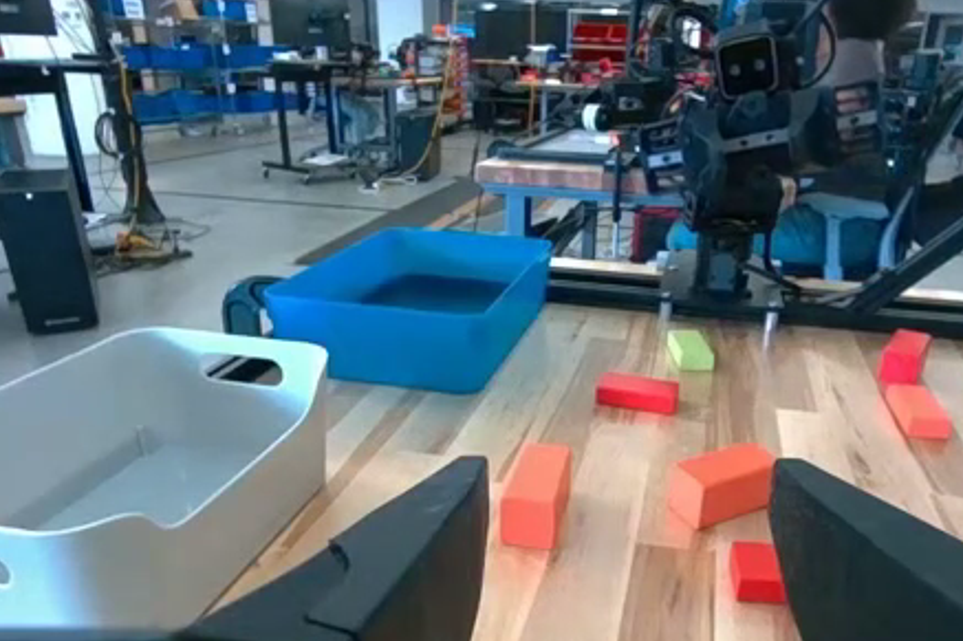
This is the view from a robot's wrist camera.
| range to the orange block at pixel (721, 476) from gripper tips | 0.305 m |
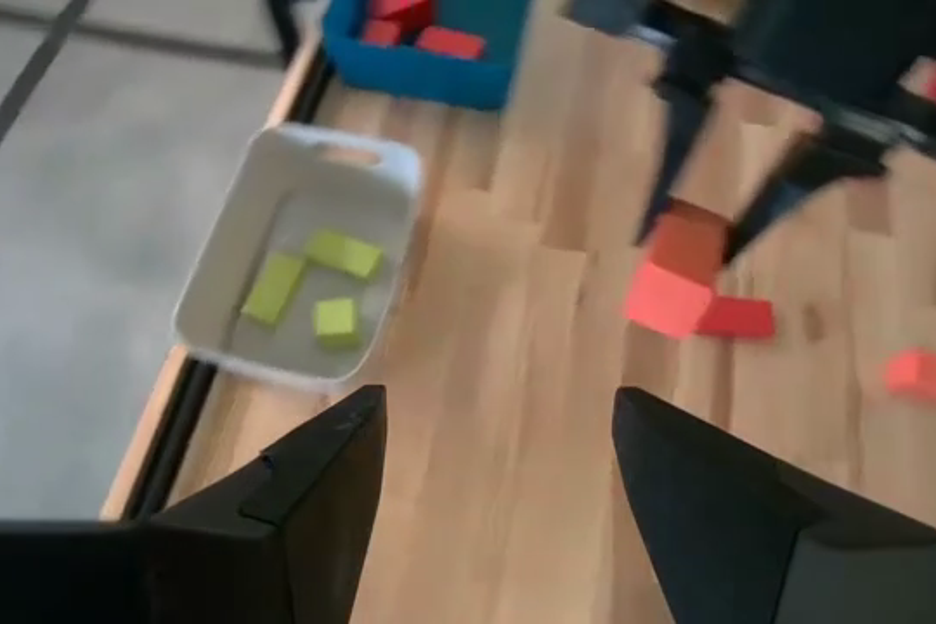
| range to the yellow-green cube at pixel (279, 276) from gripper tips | 0.392 m |
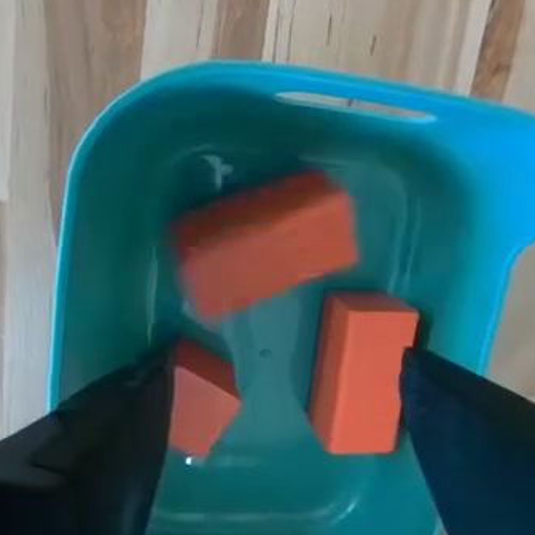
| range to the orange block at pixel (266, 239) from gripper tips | 0.071 m |
